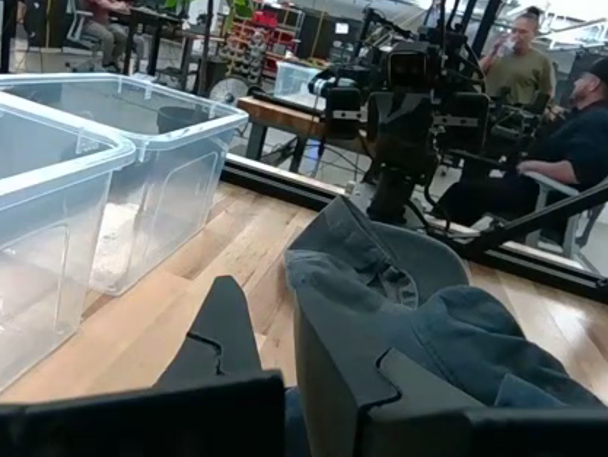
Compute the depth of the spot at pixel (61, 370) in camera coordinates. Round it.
That's 31 cm.

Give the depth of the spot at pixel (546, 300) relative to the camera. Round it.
Around 72 cm.

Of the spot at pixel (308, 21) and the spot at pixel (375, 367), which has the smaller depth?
It's the spot at pixel (375, 367).

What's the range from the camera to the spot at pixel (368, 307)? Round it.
Roughly 51 cm from the viewpoint.

